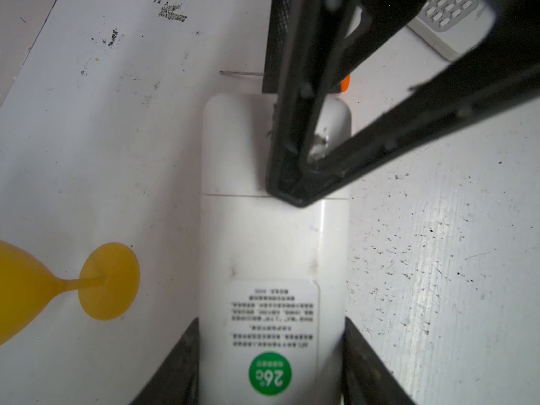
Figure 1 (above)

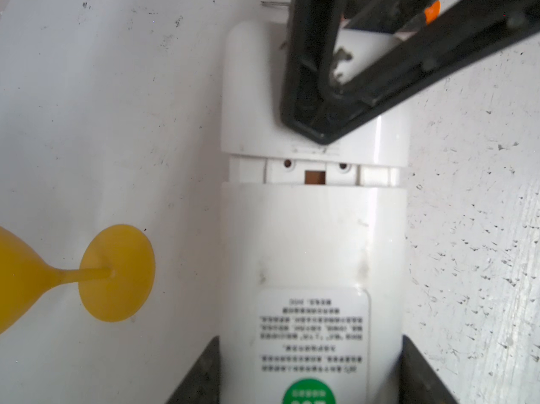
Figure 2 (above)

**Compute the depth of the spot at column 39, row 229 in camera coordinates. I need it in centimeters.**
30.5

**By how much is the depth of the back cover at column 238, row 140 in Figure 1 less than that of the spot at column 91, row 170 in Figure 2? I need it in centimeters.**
21.6

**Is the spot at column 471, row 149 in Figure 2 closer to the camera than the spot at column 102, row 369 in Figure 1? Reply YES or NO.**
YES

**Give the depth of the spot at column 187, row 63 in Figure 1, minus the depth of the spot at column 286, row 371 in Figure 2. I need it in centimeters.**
20.5

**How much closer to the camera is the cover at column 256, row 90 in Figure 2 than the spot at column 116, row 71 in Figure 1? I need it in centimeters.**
22.6

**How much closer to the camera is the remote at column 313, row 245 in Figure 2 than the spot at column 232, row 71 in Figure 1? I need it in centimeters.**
19.4

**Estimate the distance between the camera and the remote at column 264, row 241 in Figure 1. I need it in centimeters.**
7.9

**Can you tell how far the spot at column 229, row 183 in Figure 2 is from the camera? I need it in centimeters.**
8.4

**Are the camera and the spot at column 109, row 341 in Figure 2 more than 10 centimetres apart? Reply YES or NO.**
YES

